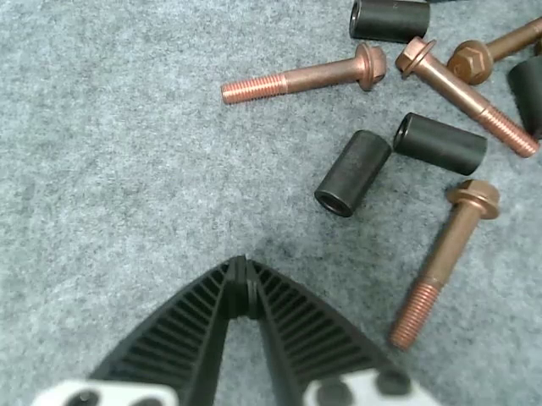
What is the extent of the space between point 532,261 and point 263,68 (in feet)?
0.48

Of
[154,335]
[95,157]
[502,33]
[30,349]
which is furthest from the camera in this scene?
[502,33]

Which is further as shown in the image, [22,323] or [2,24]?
[2,24]

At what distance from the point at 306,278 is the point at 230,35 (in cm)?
12.4

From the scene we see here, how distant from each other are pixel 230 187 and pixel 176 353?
3.55 inches

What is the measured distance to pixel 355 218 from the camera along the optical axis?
0.17m

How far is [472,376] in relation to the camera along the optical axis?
0.15 metres

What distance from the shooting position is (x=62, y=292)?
5.94 inches

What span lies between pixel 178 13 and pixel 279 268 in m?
0.14

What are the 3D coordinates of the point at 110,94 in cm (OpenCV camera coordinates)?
(-7.3, -5.0, 17.7)

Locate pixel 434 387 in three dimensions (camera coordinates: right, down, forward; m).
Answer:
(0.063, 0.071, 0.147)

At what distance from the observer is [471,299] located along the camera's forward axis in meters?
0.16

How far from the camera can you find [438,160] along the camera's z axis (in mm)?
164

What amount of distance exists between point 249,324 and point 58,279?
78 mm

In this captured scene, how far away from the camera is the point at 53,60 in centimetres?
18.1

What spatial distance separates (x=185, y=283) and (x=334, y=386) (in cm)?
9.4

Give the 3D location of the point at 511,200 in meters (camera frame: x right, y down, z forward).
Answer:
(0.108, -0.001, 0.170)

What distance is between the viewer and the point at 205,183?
0.17 metres

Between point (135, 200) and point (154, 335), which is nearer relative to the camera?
point (154, 335)

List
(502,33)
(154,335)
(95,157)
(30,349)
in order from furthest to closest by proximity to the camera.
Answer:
1. (502,33)
2. (95,157)
3. (30,349)
4. (154,335)

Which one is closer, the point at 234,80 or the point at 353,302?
the point at 353,302

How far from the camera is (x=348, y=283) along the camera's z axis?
0.16 m

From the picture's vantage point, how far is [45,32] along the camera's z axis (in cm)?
18.5
